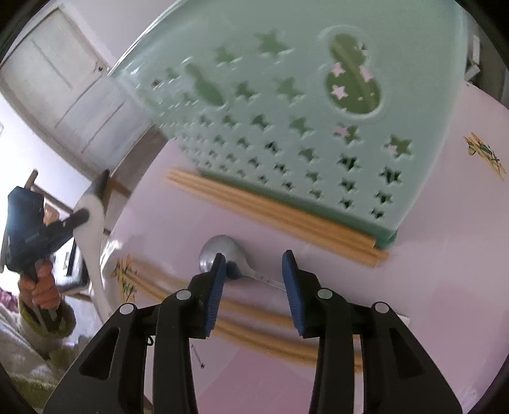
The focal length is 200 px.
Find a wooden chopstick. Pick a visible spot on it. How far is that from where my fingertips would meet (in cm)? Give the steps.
Where the fingertips would meet: pixel (253, 264), depth ≈ 12.9 cm
Wooden chopstick: pixel (283, 217), depth ≈ 15.2 cm
Forward = object depth - fingertip depth = 15.2 - 12.9 = 2.3 cm
Right of the fingertips ≈ 2.3 cm
Down from the fingertips ≈ -3.1 cm
Total distance = sqrt(forward^2 + right^2 + down^2) = sqrt(2.3^2 + 2.3^2 + (-3.1)^2) = 4.5 cm
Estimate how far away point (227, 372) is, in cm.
11.3
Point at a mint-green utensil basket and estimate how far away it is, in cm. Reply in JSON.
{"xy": [294, 66], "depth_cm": 5.0}
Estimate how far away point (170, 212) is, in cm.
21.8
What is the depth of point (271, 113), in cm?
7.7
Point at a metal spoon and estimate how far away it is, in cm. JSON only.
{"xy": [237, 266], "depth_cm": 13.7}
